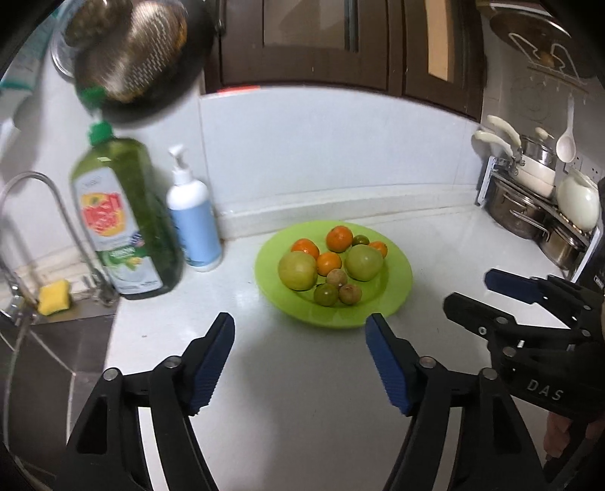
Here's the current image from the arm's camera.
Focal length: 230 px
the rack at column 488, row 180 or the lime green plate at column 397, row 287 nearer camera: lime green plate
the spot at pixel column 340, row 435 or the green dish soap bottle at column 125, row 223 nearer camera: spot at pixel column 340, row 435
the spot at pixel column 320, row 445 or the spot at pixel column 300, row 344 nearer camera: spot at pixel column 320, row 445
